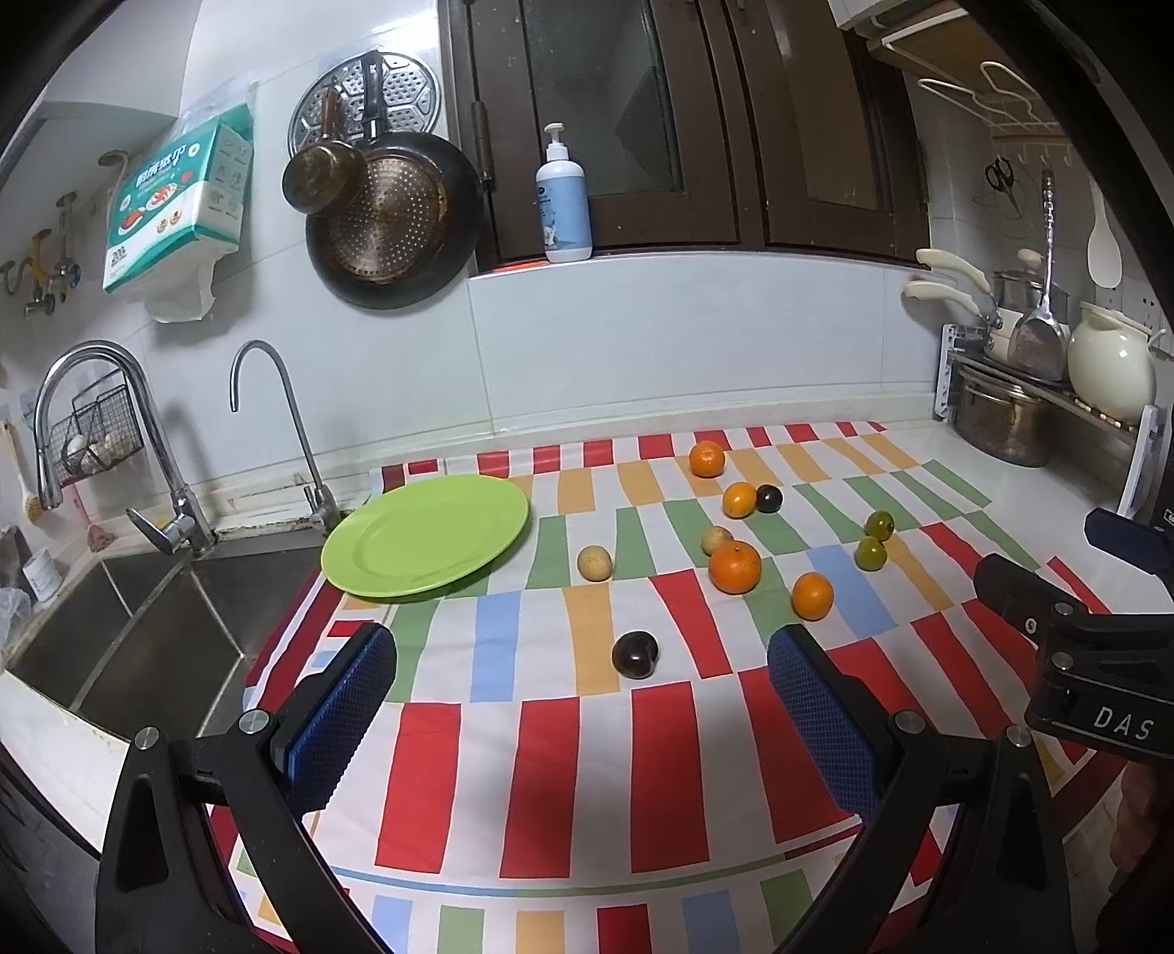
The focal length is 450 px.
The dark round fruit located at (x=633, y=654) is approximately 2.9 cm in width.
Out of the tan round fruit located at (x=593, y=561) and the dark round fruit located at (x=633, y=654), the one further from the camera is the tan round fruit.
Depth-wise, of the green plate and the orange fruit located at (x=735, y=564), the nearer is the orange fruit.
